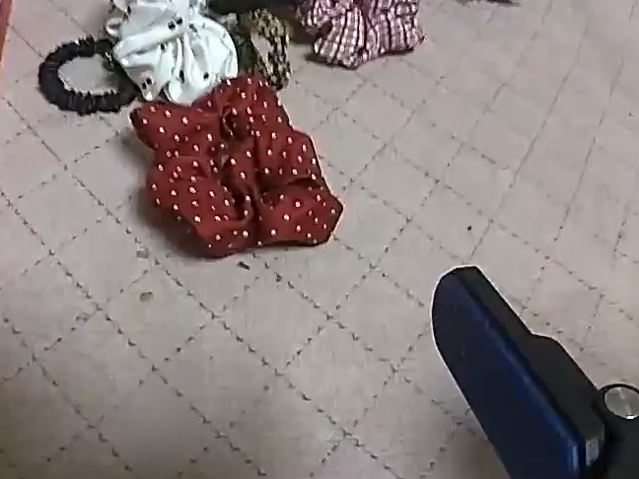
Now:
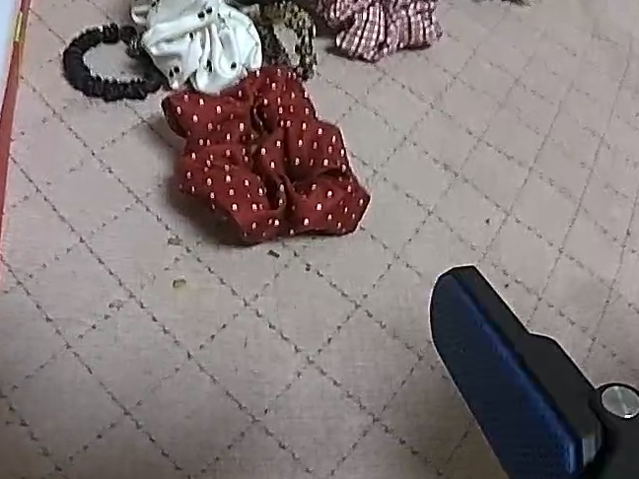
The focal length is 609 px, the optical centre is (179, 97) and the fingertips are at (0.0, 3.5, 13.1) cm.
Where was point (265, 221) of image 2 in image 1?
[231, 232]
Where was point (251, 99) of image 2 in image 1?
[220, 109]
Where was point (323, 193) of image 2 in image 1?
[291, 203]
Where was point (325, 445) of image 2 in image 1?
[293, 461]
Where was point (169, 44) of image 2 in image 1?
[140, 56]
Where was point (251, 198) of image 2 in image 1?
[215, 209]
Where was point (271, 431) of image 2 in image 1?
[237, 446]
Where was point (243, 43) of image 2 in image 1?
[216, 53]
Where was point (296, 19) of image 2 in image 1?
[269, 27]
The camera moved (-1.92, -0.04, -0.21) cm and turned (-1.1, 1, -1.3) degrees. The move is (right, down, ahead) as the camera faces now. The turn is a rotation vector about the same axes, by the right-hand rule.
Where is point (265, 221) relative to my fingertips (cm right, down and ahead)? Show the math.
Match in image 1: (231, 232)
Lens distortion: small
With the camera's turn undone = (231, 232) rotated by (1.1, -1, 1.3) degrees = (217, 221)
Parallax in x = 217 - 265 = -48 px
Pixels from centre = 217 - 179 = 38 px
Depth = (focal length × move right - pixels from centre × move ahead) / parallax = (609 × (-1.92) - 38 × (-0.21)) / (-48) = (-1169.28 - (-7.98)) / (-48) = -1161.3 / (-48) = 24.2 cm
Right of the camera = (x - centre x) × depth / focal length = (265 - 179) × 24.2 / 609 = 3.4 cm
Down from the camera = (y - centre y) × depth / focal length = (221 - 97) × 24.2 / 609 = 4.9 cm
Offset = (right, down, depth) - fingertips = (3.4, 4.9, 24.2) - (0.0, 3.5, 13.1) = (3.4, 1.4, 11.1) cm
Between the fingers? no
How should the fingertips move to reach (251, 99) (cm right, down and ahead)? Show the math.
Match in image 1: (220, 109)
Lens distortion: small
With the camera's turn undone = (220, 109) rotated by (1.1, -1, 1.3) degrees = (209, 98)
Parallax in x = 209 - 251 = -42 px
Pixels from centre = 209 - 179 = 30 px
Depth = (focal length × move right - pixels from centre × move ahead) / parallax = (609 × (-1.92) - 30 × (-0.21)) / (-42) = (-1169.28 - (-6.3)) / (-42) = -1162.98 / (-42) = 27.7 cm
Right of the camera = (x - centre x) × depth / focal length = (251 - 179) × 27.7 / 609 = 3.3 cm
Down from the camera = (y - centre y) × depth / focal length = (99 - 97) × 27.7 / 609 = 0.1 cm
Offset = (right, down, depth) - fingertips = (3.3, 0.1, 27.7) - (0.0, 3.5, 13.1) = (3.3, -3.4, 14.6) cm
Between the fingers? no
